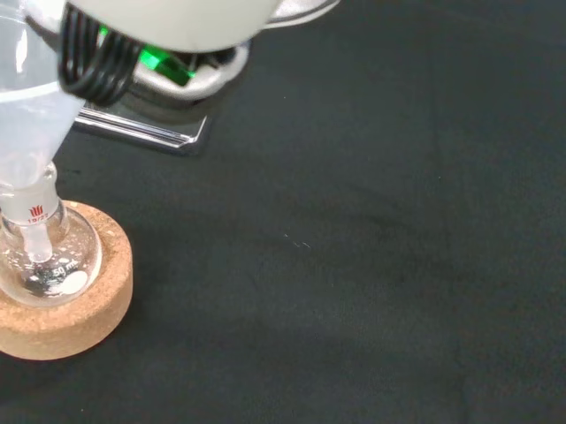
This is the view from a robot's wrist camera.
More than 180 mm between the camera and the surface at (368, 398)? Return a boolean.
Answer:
true
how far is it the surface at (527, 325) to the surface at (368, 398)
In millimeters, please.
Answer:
124 mm
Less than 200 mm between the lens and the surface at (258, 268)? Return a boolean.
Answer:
false
